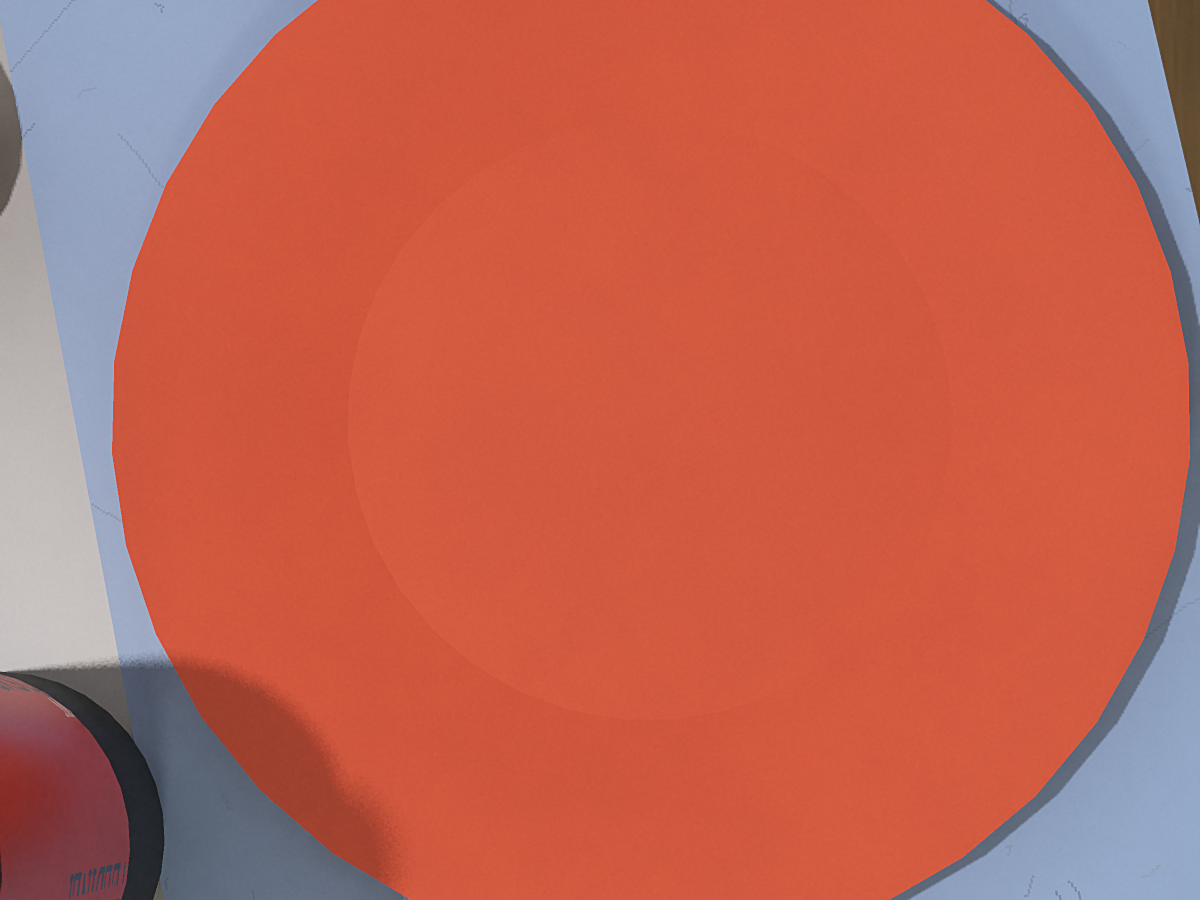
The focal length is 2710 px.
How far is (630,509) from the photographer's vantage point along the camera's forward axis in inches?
24.11

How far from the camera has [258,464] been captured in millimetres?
609

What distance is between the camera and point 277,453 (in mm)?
610

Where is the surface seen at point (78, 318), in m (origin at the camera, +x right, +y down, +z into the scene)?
(-0.120, -0.030, 0.624)

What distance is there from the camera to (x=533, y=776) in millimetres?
601

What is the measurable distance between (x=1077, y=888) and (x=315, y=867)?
171 mm

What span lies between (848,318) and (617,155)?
6.5cm

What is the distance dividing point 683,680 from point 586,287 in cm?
9.2

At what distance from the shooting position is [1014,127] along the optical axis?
60.7cm

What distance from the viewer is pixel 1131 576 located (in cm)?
59.3

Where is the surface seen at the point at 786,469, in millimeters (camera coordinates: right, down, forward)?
(42, 4, 612)

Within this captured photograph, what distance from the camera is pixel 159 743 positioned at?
614 mm

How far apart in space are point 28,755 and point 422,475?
13.7 centimetres

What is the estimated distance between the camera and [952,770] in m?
0.593

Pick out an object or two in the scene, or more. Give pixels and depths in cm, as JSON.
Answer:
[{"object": "plate", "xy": [651, 438], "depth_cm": 61.4}]
